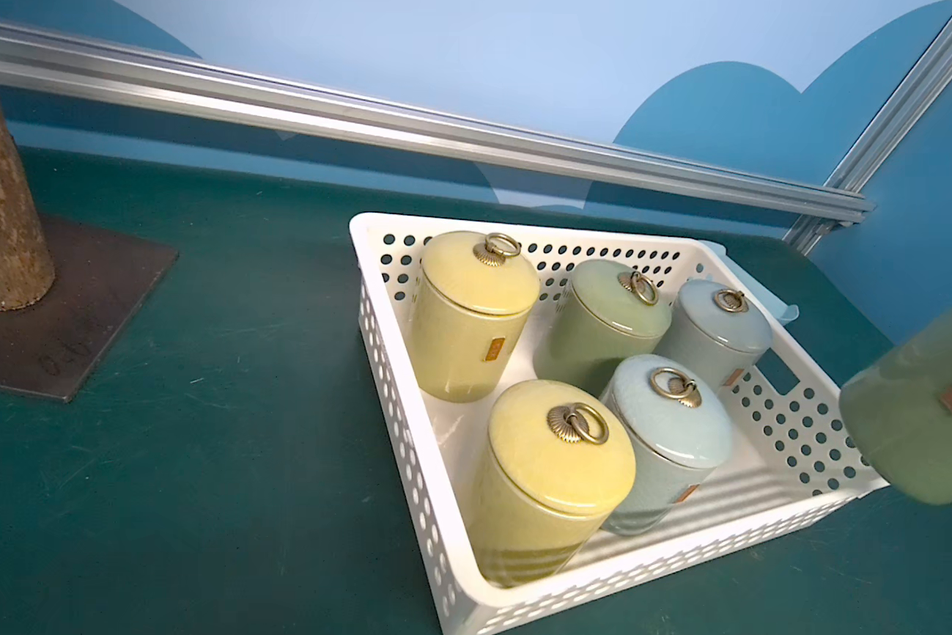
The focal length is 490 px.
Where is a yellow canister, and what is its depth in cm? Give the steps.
Pixel: (552, 479)
Opposite edges: (478, 469), (614, 507)
Size in the image = sqrt((614 - 478)^2 + (507 - 469)^2) = 141 px
Real size: about 6.6 cm
Distance = focal length * real size / size in the image = 490 * 6.6 / 141 = 22.9 cm
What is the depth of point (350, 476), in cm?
29.1
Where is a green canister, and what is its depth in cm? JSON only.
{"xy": [611, 321], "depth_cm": 32.9}
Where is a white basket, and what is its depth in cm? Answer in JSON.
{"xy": [616, 565], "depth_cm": 21.7}
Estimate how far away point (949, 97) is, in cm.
64.9
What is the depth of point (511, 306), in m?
0.303
